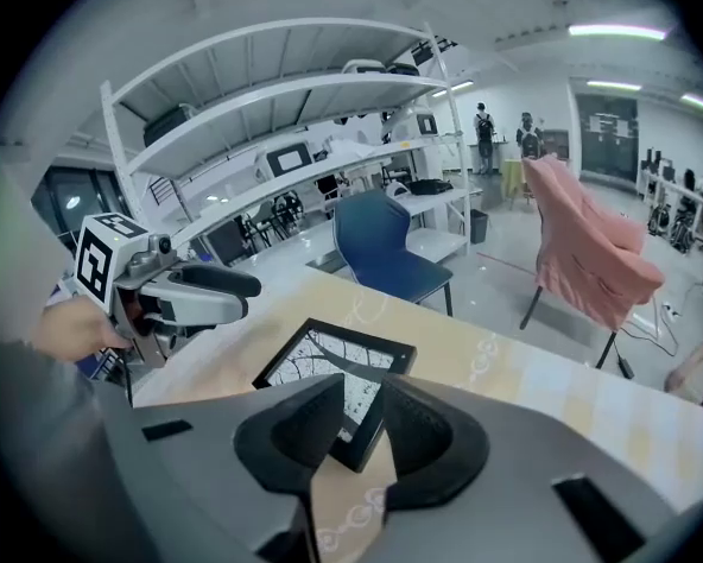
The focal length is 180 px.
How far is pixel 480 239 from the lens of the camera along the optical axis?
1597 millimetres

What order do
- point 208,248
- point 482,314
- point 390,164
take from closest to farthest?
point 482,314 → point 208,248 → point 390,164

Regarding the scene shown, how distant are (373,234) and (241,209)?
676 millimetres

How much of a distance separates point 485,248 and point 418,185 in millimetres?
942

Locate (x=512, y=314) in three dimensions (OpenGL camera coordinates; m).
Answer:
(1.050, -0.210, -0.906)

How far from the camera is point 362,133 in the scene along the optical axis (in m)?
3.47

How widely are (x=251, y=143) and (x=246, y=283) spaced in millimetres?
1411

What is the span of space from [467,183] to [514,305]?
103.7 centimetres

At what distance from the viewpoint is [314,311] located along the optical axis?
0.29 m

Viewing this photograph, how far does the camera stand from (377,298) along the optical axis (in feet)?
0.85

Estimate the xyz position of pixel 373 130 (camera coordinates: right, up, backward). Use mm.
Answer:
(445, 3473, -3391)

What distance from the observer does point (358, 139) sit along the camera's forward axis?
3653 mm

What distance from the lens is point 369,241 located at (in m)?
0.95

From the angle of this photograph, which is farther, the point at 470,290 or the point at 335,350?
the point at 470,290

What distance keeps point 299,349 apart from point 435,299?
1.27 meters

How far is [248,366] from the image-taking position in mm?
239

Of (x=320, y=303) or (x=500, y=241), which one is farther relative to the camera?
(x=500, y=241)

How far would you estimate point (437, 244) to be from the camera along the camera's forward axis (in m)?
1.53

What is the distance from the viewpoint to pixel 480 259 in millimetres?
1426

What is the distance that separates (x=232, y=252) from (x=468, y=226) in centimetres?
226.1

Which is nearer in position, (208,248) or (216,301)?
(216,301)

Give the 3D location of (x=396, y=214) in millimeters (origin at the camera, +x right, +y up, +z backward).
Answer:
(244, 375, -945)

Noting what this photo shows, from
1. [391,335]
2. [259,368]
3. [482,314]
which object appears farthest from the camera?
[482,314]
